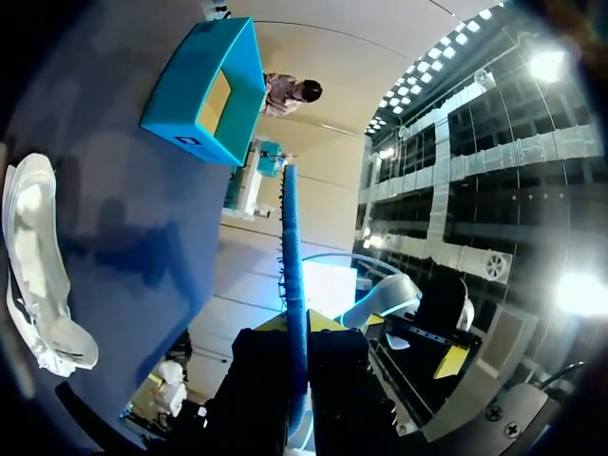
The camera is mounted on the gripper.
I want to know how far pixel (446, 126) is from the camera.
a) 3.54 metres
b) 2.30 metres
a
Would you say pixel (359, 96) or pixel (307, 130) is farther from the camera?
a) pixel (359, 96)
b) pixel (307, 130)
b
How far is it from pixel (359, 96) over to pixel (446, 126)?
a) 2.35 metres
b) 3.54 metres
b
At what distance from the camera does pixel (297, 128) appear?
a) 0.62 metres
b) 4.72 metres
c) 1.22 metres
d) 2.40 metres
d
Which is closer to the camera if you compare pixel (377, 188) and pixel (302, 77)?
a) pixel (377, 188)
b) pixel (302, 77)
b
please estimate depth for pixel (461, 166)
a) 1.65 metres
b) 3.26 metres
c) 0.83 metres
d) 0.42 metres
b
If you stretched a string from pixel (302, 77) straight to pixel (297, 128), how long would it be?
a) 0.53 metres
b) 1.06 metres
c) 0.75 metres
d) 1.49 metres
c
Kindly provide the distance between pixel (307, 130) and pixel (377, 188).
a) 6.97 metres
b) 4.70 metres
b
